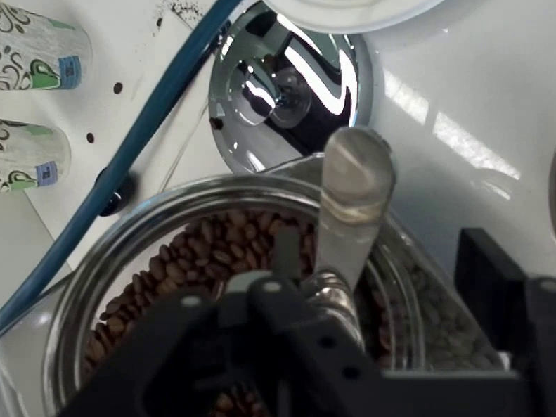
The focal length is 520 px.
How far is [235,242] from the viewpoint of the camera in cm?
23.7

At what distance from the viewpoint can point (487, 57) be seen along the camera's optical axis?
26.2 centimetres

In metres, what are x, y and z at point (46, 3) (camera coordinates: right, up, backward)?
(-0.244, 0.216, -0.544)

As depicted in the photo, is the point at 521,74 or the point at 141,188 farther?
the point at 141,188

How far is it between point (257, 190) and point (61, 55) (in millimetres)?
342

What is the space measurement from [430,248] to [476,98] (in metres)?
0.084

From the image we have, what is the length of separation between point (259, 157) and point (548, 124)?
7.02 inches

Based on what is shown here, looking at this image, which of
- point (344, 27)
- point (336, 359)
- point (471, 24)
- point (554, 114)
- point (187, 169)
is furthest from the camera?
point (187, 169)

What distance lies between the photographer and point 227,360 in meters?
0.097

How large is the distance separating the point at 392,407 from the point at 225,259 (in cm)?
17.0

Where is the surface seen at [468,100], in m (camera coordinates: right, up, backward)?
(0.100, 0.057, -0.270)

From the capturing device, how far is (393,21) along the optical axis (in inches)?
10.75

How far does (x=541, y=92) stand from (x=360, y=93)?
0.096 m

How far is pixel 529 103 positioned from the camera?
0.251 metres

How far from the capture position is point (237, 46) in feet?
1.155

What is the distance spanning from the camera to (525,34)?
0.250 metres

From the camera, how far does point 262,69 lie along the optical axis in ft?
1.093

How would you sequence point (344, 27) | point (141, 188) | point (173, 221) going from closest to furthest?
point (173, 221) < point (344, 27) < point (141, 188)

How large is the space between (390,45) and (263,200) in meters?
0.140

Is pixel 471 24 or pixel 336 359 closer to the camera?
pixel 336 359

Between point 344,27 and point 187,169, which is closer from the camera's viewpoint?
point 344,27

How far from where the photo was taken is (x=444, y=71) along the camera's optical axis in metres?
0.278

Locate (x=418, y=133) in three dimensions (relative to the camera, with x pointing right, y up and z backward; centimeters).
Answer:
(7.9, 4.2, -29.0)
